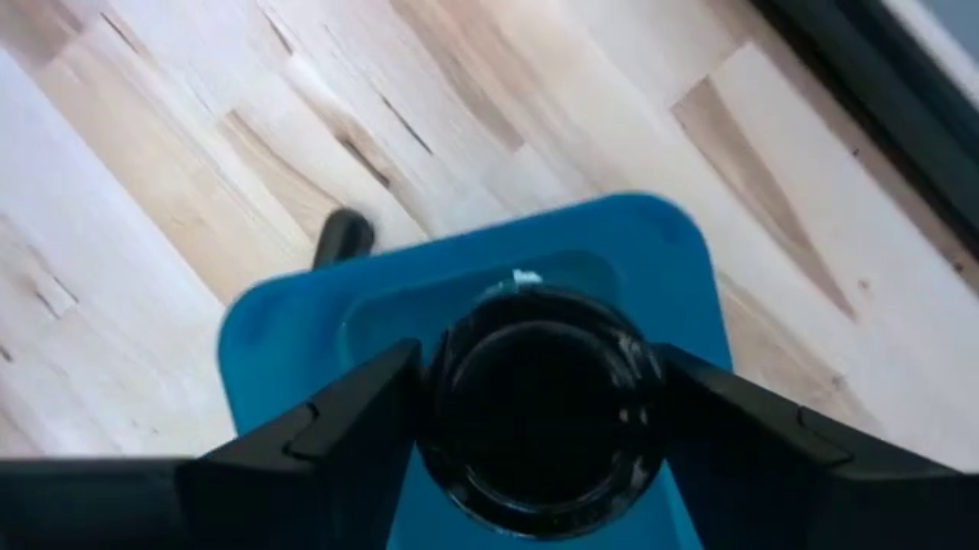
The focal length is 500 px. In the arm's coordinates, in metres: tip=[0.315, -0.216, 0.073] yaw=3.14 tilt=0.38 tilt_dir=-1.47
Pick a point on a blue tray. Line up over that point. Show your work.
Blue tray: pixel (283, 344)
Where the gripper would land: (538, 363)
Offset right in the picture ≈ -0.073 m
Offset up in the picture ≈ 0.000 m
Picture right, in the arm's axes = (cos(yaw), sin(yaw)) = (cos(3.14), sin(3.14)) = (-1.000, 0.002)
Picture up, in the arm's axes = (-sin(yaw), cos(yaw)) = (-0.002, -1.000)
Move = offset right · picture right + offset up · picture up = -0.073 · (-1.000, 0.002) + 0.000 · (-0.002, -1.000) = (0.073, 0.000) m
Target = tip + move = (0.315, -0.216) + (0.073, 0.000) = (0.388, -0.216) m
Length of the move = √(0.073² + 0.000²) = 0.073 m
Lined up before moving (within 0.02 m)? 0.073 ≥ 0.02, so no
